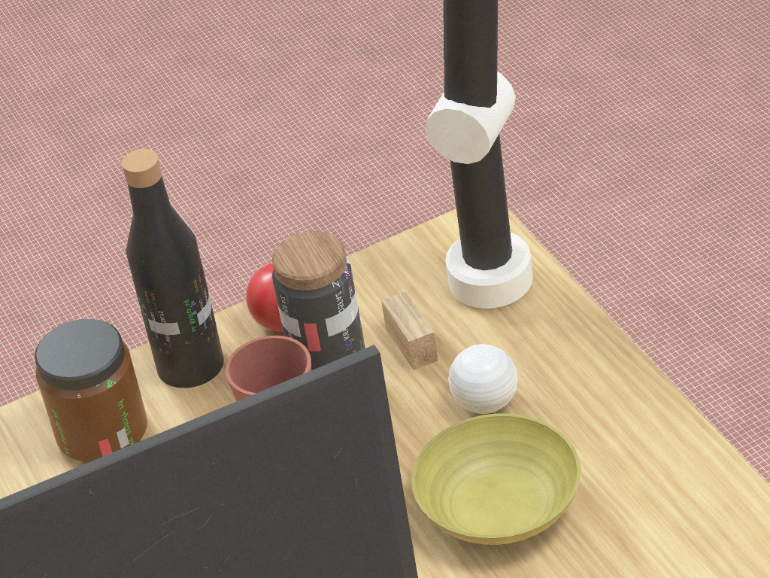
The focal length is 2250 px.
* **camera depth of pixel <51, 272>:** 3.05 m
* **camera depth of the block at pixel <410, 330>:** 1.93 m
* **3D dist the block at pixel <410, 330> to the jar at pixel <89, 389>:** 0.28 m
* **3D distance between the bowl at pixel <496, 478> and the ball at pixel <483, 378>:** 0.08 m
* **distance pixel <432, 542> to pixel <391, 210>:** 1.30 m
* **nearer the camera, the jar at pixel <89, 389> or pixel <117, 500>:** pixel <117, 500>
